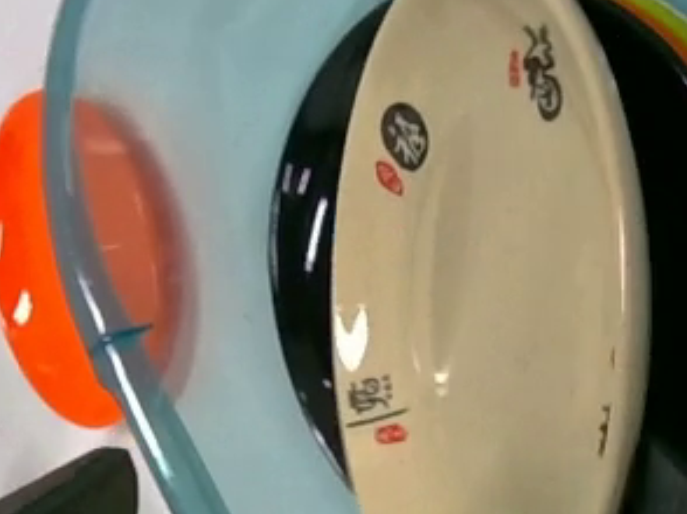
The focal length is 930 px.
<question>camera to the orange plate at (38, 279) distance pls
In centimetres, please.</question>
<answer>45.7 centimetres</answer>
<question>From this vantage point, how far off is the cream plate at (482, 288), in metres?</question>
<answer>0.177 metres</answer>
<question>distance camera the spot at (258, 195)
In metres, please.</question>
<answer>0.343 metres</answer>
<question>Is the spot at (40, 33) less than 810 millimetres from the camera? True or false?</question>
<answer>true</answer>
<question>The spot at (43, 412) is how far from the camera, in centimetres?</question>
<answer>49.1 centimetres</answer>
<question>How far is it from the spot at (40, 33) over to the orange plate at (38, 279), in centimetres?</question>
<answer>11.4 centimetres</answer>
